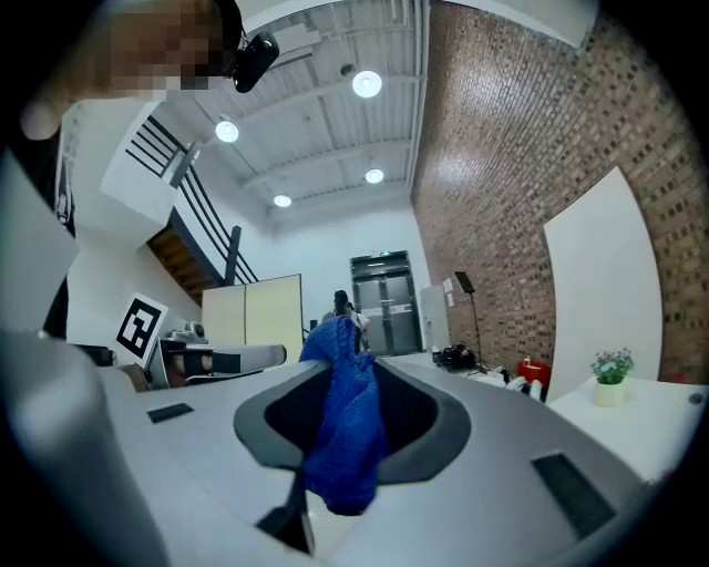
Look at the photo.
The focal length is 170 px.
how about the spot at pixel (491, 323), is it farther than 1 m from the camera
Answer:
Yes
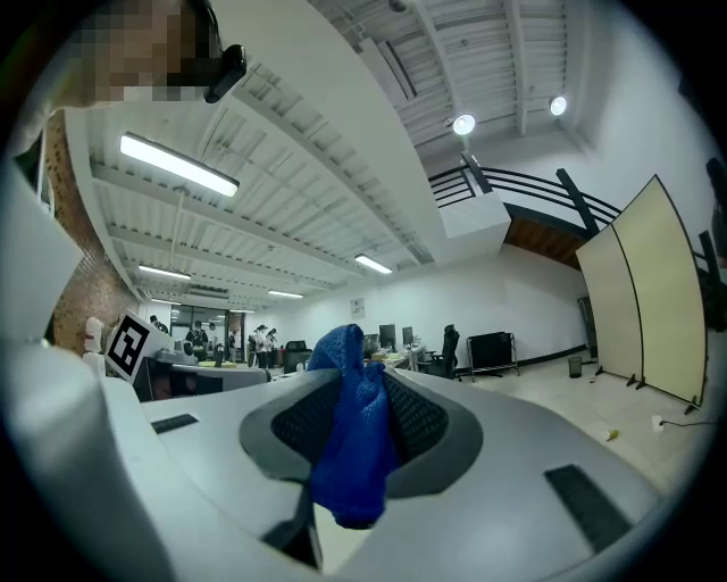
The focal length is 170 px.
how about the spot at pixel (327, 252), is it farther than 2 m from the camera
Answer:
Yes
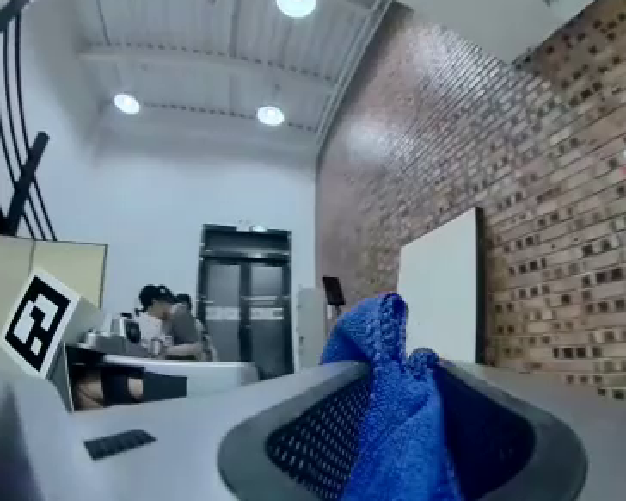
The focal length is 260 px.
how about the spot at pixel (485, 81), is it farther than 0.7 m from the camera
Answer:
Yes
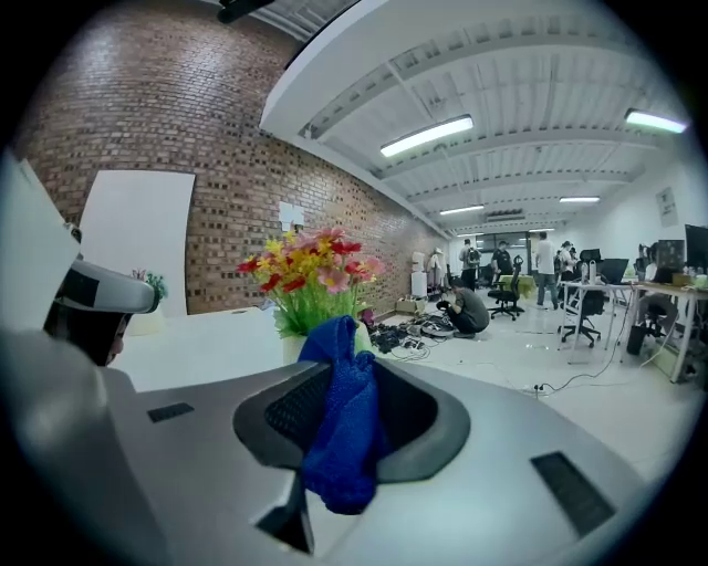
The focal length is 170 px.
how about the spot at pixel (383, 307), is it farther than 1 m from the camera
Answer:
Yes
